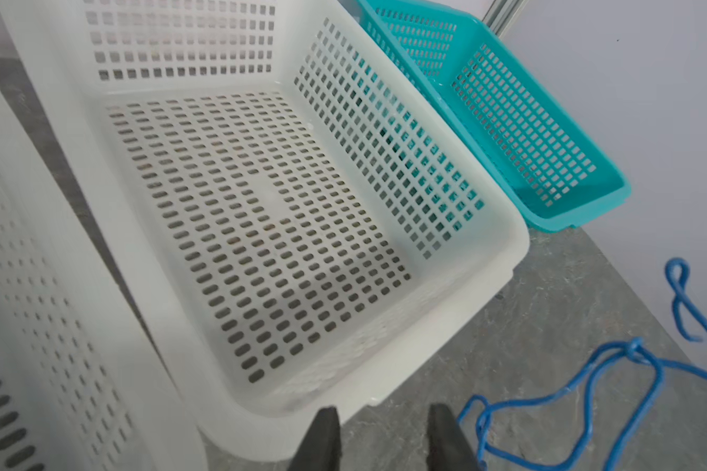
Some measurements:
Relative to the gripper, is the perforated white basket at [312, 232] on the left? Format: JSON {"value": true}
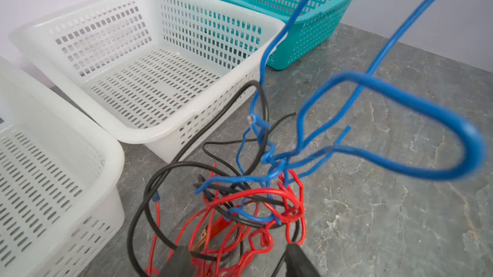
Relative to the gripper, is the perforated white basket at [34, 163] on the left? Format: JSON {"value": true}
